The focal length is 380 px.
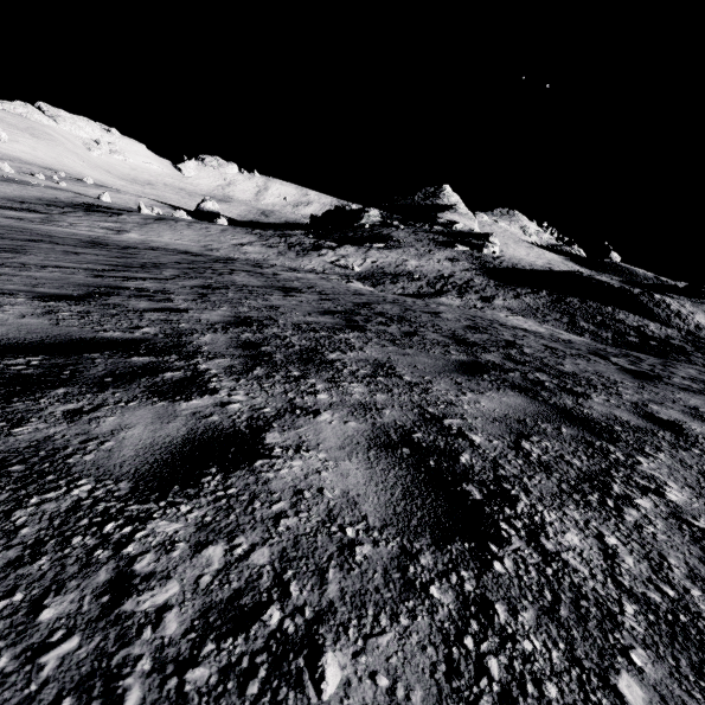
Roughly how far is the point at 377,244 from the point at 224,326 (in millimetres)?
41845

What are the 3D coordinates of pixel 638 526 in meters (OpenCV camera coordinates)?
(1.27, 0.77, 1.66)

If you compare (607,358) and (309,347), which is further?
(607,358)

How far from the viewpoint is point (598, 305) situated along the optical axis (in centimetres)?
2692

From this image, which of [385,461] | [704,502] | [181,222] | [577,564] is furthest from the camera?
[181,222]

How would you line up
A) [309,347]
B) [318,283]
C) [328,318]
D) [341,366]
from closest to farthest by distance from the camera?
[341,366]
[309,347]
[328,318]
[318,283]

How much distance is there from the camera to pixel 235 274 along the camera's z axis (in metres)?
13.2

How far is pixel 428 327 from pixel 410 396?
582 centimetres

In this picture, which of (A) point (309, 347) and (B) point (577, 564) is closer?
(B) point (577, 564)

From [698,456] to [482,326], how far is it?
8.59 m

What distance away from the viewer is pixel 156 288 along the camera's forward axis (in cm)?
712

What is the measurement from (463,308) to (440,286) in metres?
8.51

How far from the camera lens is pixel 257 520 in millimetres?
1269

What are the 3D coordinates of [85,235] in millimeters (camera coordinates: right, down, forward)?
(-14096, -6200, 20291)

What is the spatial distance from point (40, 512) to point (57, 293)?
499 centimetres

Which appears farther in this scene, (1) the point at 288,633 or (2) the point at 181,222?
(2) the point at 181,222

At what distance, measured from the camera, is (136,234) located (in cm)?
2673

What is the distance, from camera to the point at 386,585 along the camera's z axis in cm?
109

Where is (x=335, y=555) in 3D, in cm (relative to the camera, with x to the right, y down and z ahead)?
(-5, 63, 117)

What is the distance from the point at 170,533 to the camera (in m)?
1.14

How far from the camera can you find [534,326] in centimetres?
1781

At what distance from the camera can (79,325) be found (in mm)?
3532

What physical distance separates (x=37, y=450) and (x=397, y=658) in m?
1.48
